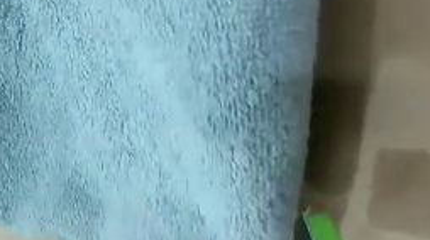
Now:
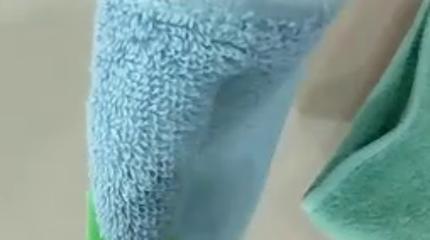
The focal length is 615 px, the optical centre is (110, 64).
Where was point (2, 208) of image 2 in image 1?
out of view
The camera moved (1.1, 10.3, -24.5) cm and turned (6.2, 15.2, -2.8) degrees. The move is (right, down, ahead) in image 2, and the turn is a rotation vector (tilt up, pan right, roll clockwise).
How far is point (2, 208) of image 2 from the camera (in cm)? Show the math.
Match in image 1: out of view, so can't triangulate
Estimated depth ~ 53.9 cm
